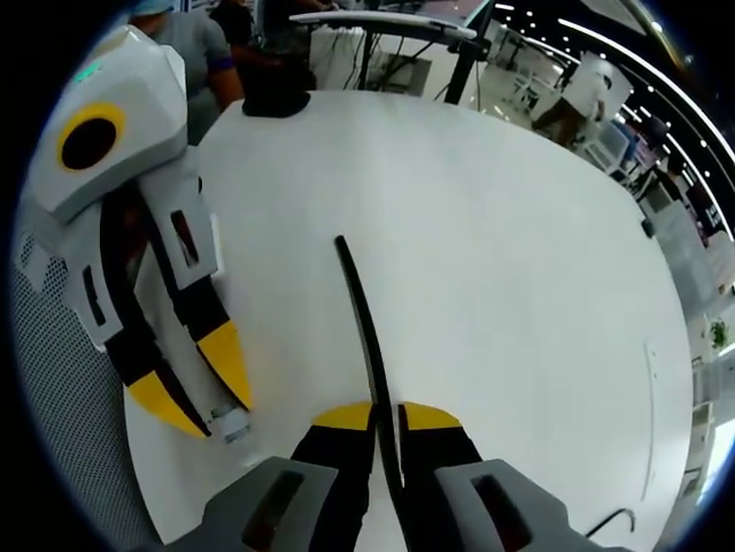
The camera is separated from the surface at x=516, y=349 by 14.8 cm.
The surface at x=370, y=223 appears at a camera distance of 17.2 cm.
From the surface at x=566, y=297 to the surface at x=240, y=388 it is 25.9 cm.
